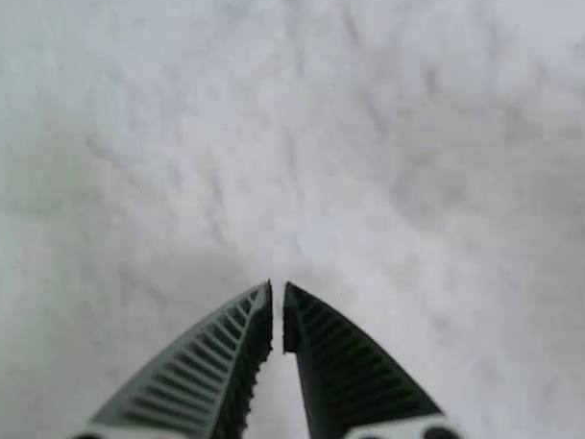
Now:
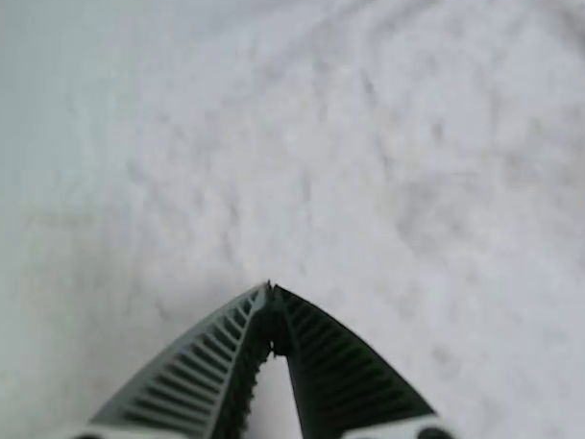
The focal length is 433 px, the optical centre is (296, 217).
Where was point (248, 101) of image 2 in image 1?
[214, 50]
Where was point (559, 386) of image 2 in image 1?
[550, 345]
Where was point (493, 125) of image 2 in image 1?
[493, 71]
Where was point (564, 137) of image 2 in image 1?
[569, 84]
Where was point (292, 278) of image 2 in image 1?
[286, 257]
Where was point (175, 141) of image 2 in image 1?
[137, 104]
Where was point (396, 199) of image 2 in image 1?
[389, 164]
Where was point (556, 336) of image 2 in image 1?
[549, 298]
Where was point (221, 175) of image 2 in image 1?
[196, 144]
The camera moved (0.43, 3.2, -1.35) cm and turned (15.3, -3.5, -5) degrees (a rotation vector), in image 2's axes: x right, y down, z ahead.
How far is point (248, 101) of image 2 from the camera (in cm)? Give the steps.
In image 1: (214, 50)
Lens distortion: small
Without the rotation = (214, 50) rotated by (-15.3, 3.5, 5) degrees = (254, 169)
Shift in y = 169 - 101 = 68 px
Pixels from centre = 169 - 217 = -48 px
Depth = (focal length * move down - pixels from centre * move ahead) / shift = (433 * 3.2 - (-48) * (-1.35)) / 68 = (1385.6 - 64.8) / 68 = 1320.8 / 68 = 19.4 cm
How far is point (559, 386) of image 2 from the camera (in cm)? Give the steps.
In image 1: (550, 345)
Lens distortion: small
Without the rotation = (550, 345) rotated by (-15.3, 3.5, 5) degrees = (606, 523)
Shift in y = 523 - 386 = 137 px
Pixels from centre = 523 - 217 = 306 px
Depth = (focal length * move down - pixels from centre * move ahead) / shift = (433 * 3.2 - 306 * (-1.35)) / 137 = (1385.6 - (-413.1)) / 137 = 1798.7 / 137 = 13.1 cm
